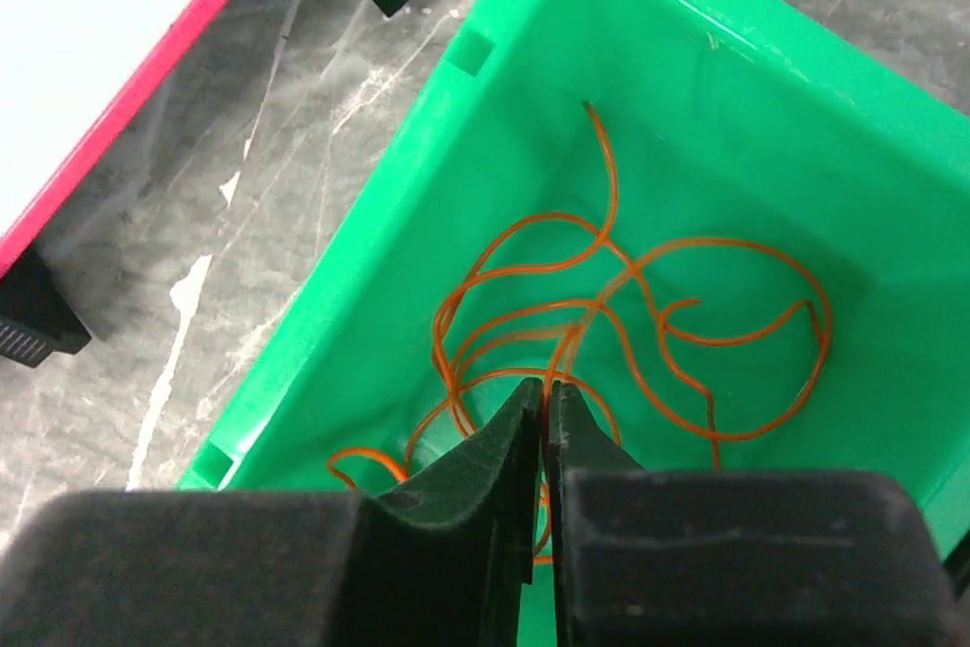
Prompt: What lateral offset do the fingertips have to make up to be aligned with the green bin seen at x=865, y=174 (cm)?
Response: right: 6.2 centimeters

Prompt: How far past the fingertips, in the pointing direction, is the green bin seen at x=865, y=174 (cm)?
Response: 1.2 centimeters

